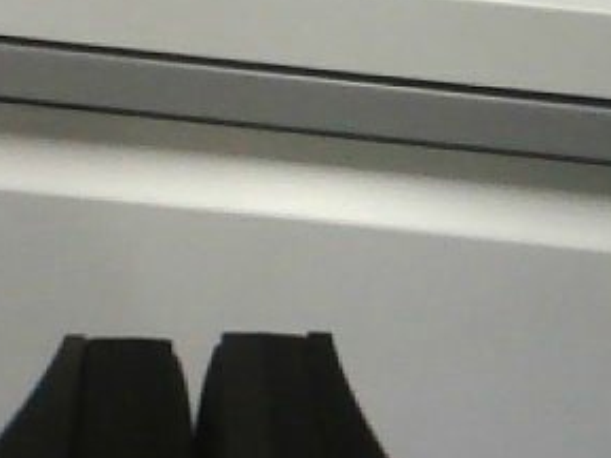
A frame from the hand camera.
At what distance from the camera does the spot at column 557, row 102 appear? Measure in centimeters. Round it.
28 centimeters from the camera.
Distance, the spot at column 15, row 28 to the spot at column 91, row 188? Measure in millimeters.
Estimated: 50 millimeters.
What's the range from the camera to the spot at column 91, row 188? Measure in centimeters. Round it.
Its depth is about 28 centimeters.
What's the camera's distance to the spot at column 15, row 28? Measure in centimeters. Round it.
Depth: 25 centimeters.
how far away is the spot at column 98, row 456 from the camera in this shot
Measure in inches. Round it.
Somewhere near 4 inches.
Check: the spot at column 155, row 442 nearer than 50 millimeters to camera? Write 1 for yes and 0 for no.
0
